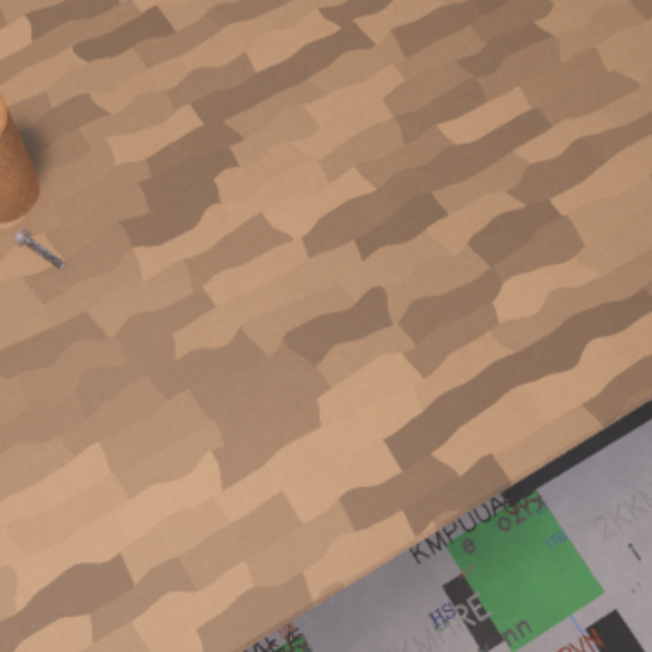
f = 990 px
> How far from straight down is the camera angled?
19 degrees
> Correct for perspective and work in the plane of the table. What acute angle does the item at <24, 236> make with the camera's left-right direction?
34 degrees
